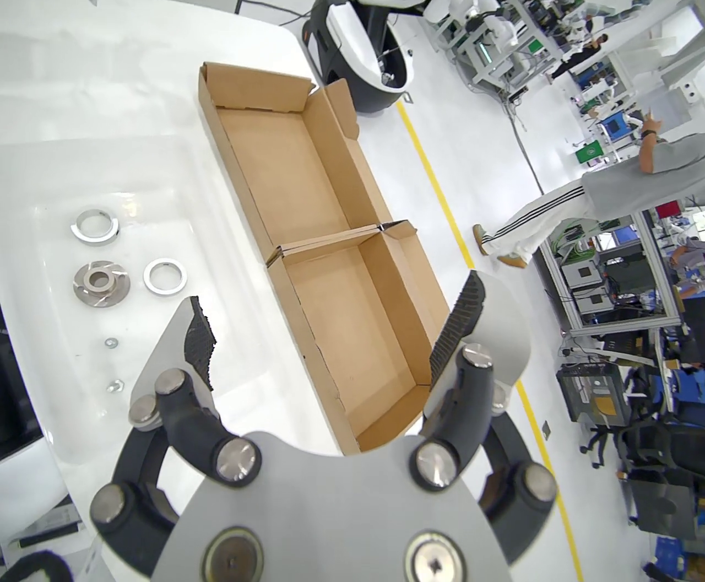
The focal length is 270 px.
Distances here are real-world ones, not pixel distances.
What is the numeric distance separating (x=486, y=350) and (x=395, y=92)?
6.248 feet

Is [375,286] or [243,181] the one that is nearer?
[243,181]

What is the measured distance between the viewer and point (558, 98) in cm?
474.7

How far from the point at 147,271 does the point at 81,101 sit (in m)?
0.271

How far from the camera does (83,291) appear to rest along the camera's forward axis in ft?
0.953

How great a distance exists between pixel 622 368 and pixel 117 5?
3676 millimetres

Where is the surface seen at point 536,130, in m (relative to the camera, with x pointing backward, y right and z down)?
(-3.654, 2.899, -2.201)

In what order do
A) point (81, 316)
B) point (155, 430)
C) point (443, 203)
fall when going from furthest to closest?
point (443, 203) > point (81, 316) > point (155, 430)

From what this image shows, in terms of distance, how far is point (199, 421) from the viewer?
6.9 centimetres

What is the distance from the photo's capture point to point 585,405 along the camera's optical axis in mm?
2226

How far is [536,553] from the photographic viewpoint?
1.665m

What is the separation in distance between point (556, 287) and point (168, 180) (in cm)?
340.7

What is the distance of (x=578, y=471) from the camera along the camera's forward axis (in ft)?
7.103

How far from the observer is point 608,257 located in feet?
7.629

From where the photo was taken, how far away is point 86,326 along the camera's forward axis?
11.64 inches

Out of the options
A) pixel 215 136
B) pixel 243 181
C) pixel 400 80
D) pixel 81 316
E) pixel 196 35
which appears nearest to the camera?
pixel 81 316

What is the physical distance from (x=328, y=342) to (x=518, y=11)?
3.947 meters

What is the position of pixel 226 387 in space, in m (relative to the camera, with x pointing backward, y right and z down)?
(-0.353, -0.151, 0.142)

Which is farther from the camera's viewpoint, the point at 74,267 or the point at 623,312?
the point at 623,312

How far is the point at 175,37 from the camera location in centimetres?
45.0

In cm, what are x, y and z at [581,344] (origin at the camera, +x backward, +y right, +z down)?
(-262.9, 257.1, 66.7)

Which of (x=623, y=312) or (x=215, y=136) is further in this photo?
(x=623, y=312)
